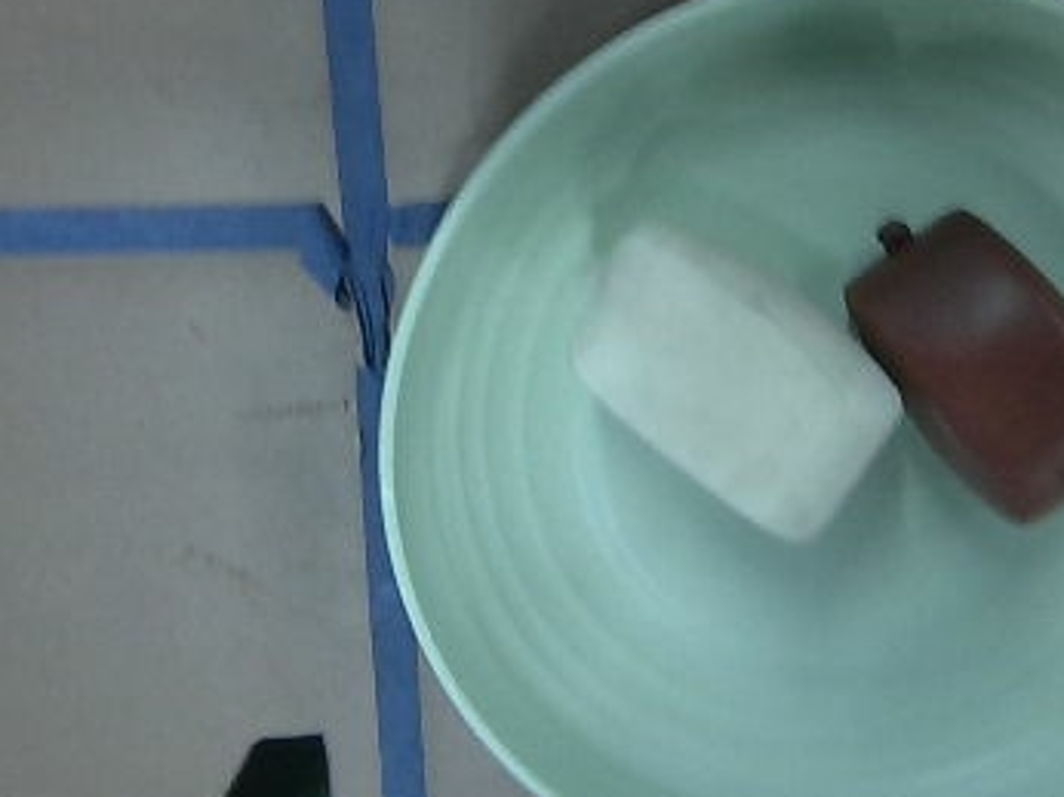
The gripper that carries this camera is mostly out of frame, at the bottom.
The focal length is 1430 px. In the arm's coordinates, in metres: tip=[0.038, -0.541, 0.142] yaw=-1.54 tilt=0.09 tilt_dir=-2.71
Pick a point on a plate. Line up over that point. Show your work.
Plate: at (914, 706)
Going straight down, the gripper lands at: (693, 449)
Offset right in the image ≈ 0.053 m
Offset up in the image ≈ -0.079 m
Image right, in the arm's axes = (cos(yaw), sin(yaw)) = (cos(-1.54), sin(-1.54)) = (0.031, -1.000)
Image up, in the arm's axes = (-sin(yaw), cos(yaw)) = (1.000, 0.031)
Move = offset right × image right + offset up × image up = 0.053 × (0.031, -1.000) + (-0.079) × (1.000, 0.031) = (-0.077, -0.055) m
New position = tip + move = (0.038, -0.541) + (-0.077, -0.055) = (-0.039, -0.596) m
Distance to move = √((-0.077)² + (-0.055)²) = 0.095 m
Already lined up (within 0.02 m)? 0.095 ≥ 0.02, so no
